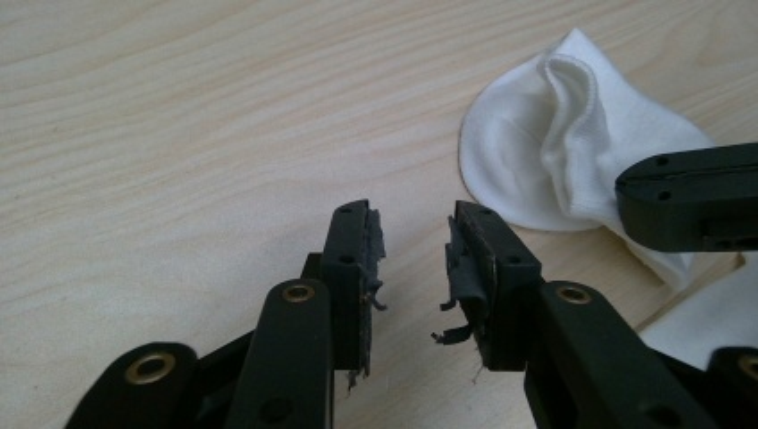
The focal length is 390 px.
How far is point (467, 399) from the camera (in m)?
0.119
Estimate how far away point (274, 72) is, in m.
0.162
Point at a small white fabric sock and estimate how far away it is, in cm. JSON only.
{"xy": [562, 126], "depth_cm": 12.3}
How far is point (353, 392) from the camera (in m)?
0.115
